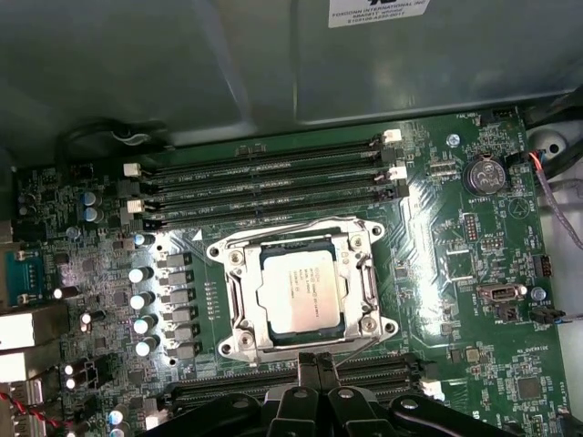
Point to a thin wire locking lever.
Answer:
(365, 347)

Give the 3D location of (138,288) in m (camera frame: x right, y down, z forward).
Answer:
(-0.088, 0.037, 0.208)

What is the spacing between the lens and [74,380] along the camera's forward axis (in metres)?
0.19

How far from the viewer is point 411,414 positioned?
98 millimetres

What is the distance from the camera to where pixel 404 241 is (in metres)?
0.21

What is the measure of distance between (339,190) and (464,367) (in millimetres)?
123

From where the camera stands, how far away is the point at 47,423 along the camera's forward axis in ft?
0.62

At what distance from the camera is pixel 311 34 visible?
0.12m

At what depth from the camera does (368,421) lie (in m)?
0.09

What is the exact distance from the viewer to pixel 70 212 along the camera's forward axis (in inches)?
8.30

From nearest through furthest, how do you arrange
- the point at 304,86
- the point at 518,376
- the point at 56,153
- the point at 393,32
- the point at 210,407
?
the point at 210,407
the point at 393,32
the point at 304,86
the point at 56,153
the point at 518,376

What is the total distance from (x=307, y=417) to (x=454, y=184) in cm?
16.6

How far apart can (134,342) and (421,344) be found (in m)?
0.16

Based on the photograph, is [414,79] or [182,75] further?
[414,79]

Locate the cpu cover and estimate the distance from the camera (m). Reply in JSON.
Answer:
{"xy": [240, 300], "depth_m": 0.202}

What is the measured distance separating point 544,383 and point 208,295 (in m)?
0.20

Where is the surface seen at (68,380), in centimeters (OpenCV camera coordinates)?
(-12.1, 8.5, 19.5)

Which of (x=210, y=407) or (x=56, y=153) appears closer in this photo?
(x=210, y=407)

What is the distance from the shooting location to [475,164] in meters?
0.20
